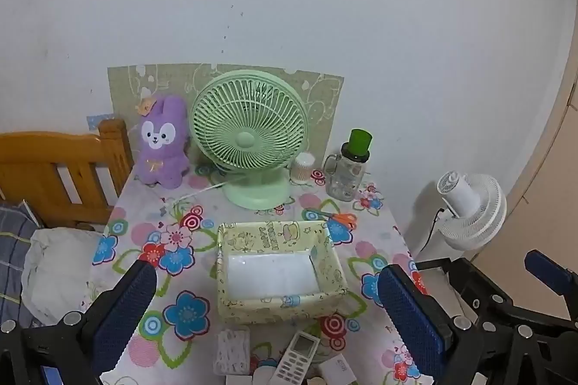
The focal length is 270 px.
### To wedge a folded napkin into the gap between the green fan and the purple plush rabbit, which side of the purple plush rabbit should it go against, from the camera's view: left or right?
A. right B. left
A. right

### If the picture loses rows of pixels from its bottom, does the white remote control outlast the green fan?
A. no B. yes
A. no

### If only a small saucer is free to put one down on, which would fit on it less easily, the purple plush rabbit or the white remote control?
A. the white remote control B. the purple plush rabbit
B. the purple plush rabbit

### If the purple plush rabbit were pushed sideways toward the image's middle, would it go right or left?
A. left B. right
B. right

### If a gripper is opened to exactly fit the green fan and then used on the white remote control, would the opening be too wide or too narrow?
A. too narrow B. too wide
B. too wide

